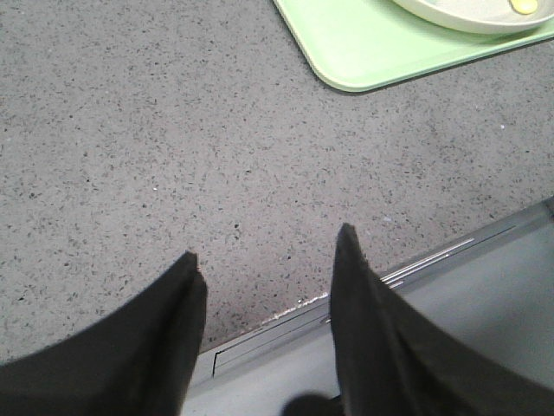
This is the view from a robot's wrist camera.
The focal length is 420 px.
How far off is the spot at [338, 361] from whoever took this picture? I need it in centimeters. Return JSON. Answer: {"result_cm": 12.2}
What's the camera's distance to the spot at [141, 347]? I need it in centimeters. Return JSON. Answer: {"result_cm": 7.5}
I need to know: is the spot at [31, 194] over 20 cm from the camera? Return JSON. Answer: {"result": true}
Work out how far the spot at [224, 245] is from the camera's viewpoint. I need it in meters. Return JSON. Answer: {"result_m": 0.271}
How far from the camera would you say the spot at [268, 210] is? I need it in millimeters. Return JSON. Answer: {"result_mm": 286}
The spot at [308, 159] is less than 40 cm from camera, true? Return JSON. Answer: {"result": true}
